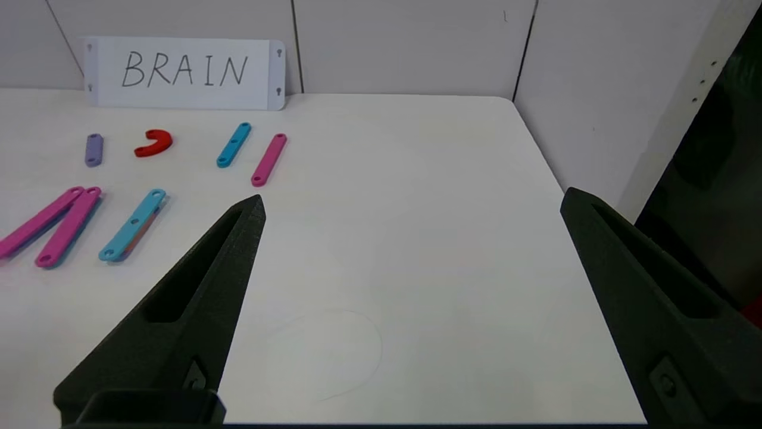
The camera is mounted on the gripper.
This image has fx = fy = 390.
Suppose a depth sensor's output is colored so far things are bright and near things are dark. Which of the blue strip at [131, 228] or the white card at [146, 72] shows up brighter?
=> the white card
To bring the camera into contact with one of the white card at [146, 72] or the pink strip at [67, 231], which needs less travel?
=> the pink strip
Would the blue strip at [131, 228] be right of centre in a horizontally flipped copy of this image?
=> yes
